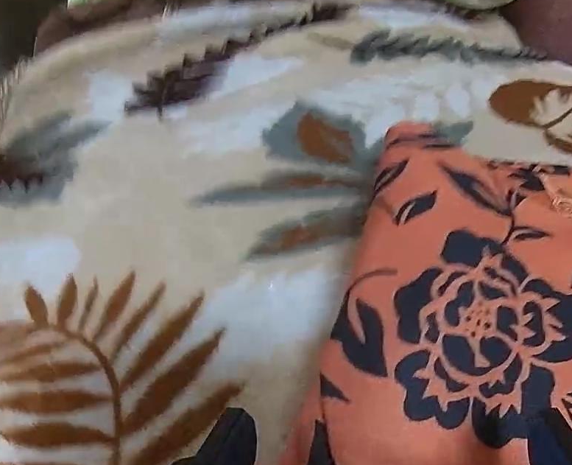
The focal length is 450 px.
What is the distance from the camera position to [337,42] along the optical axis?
1.153 ft

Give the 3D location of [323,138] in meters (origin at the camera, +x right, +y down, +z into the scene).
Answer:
(0.021, -0.056, 0.265)

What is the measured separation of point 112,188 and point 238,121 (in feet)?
0.29

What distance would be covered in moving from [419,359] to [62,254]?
186mm

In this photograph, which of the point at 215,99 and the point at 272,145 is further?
the point at 215,99

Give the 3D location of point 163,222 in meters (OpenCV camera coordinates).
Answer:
(-0.063, -0.006, 0.225)

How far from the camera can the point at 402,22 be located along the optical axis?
1.216 feet

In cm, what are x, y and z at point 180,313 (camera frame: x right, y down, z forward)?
(-4.5, 3.2, 18.3)

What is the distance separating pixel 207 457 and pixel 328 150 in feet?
0.65

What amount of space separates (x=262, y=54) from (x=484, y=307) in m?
0.28

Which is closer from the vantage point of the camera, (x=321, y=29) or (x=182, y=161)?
(x=182, y=161)

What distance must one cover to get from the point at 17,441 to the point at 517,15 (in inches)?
22.22

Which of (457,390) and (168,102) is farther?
(168,102)

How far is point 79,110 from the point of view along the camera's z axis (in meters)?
0.33

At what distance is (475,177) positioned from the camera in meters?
0.19

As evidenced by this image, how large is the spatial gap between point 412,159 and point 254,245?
3.15 inches

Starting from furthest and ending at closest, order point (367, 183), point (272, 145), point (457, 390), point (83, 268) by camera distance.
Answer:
point (272, 145)
point (367, 183)
point (83, 268)
point (457, 390)

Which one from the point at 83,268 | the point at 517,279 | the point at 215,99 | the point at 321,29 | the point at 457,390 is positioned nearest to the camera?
the point at 457,390

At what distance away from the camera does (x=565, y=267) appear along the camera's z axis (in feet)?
0.52

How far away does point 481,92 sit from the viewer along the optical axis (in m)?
0.31

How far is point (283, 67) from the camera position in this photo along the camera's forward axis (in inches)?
13.22

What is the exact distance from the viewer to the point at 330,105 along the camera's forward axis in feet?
0.96

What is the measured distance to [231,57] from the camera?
349mm
